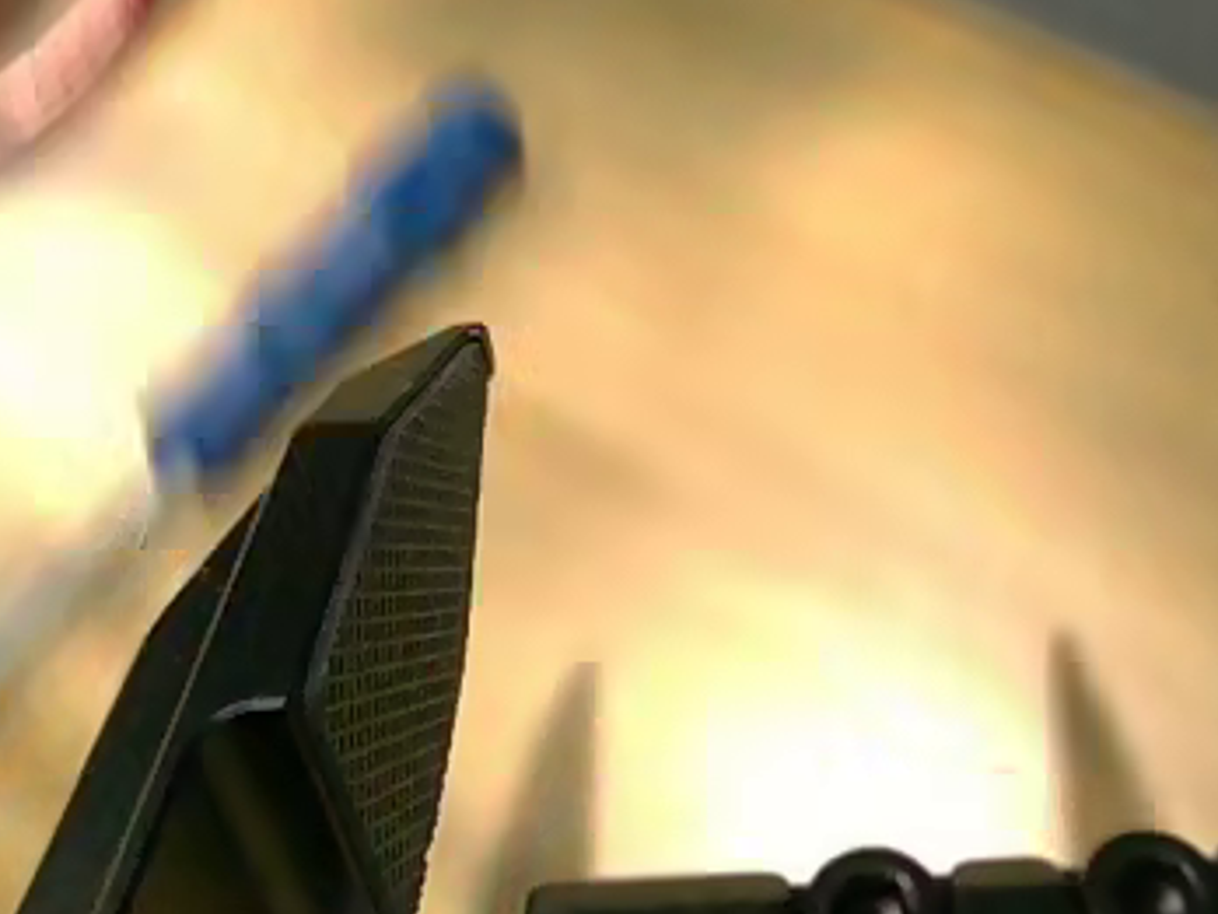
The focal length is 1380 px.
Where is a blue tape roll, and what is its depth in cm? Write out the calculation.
Position in the image: (435, 183)
Edge pixels: (153, 464), (510, 107)
Apparent size = sqrt((510 - 153)**2 + (464 - 107)**2) = 505 px
Physical size ~ 9.6 cm
Distance = focal length * physical size / apparent size = 1380 * 9.6 / 505 = 26.2 cm
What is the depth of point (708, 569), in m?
0.245
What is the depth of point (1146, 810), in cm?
22.9
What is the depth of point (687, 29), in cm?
29.7
